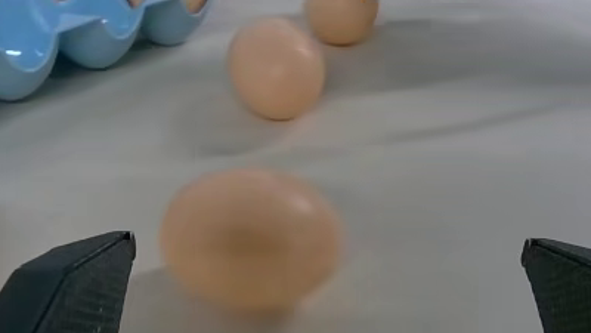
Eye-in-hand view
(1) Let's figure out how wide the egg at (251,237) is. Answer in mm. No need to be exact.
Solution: 52 mm
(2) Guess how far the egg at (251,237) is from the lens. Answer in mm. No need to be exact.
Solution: 155 mm
